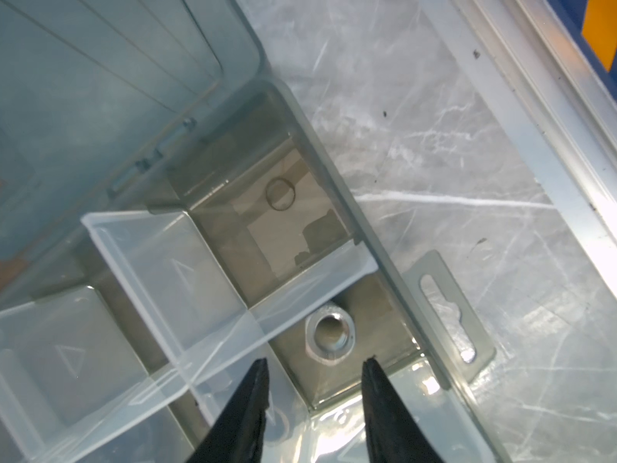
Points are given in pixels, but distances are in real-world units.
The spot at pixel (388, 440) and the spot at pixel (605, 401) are 14.5 centimetres apart.
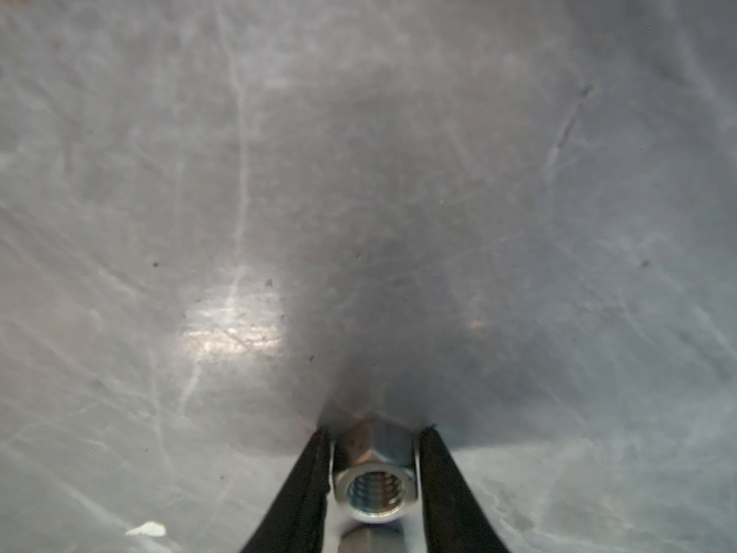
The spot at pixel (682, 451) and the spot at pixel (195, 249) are 15.9 centimetres apart.
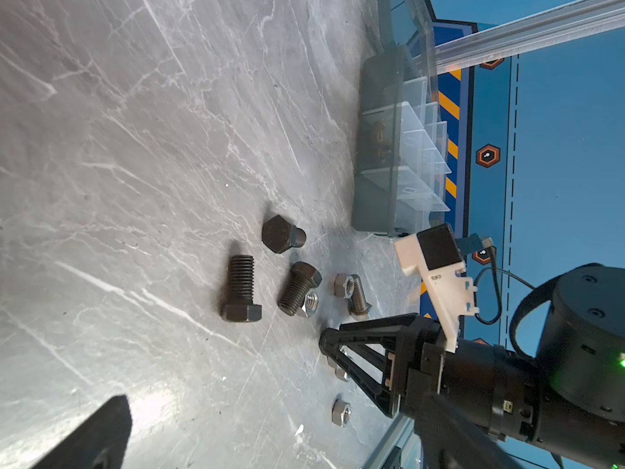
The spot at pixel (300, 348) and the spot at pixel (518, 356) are 17.3 centimetres apart.
